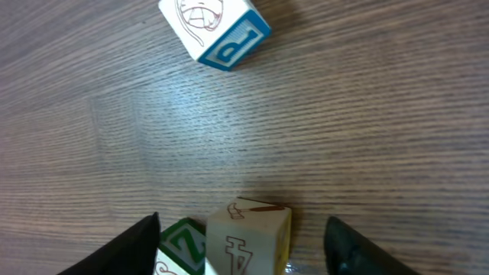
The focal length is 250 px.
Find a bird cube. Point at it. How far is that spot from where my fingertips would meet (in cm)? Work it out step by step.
Where the fingertips would meet: pixel (241, 228), depth ≈ 9.5 cm
Bird cube: pixel (221, 27), depth ≈ 9.2 cm
Forward = object depth − fingertip depth = 9.2 − 9.5 = -0.3 cm
Right of the fingertips ≈ -0.7 cm
Down from the fingertips ≈ -7.6 cm
Straight-line distance = √(forward² + right² + down²) = √((-0.3)² + (-0.7)² + (-7.6)²) = 7.6 cm
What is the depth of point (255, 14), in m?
0.09
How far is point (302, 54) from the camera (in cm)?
11.1
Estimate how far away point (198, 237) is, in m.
0.13
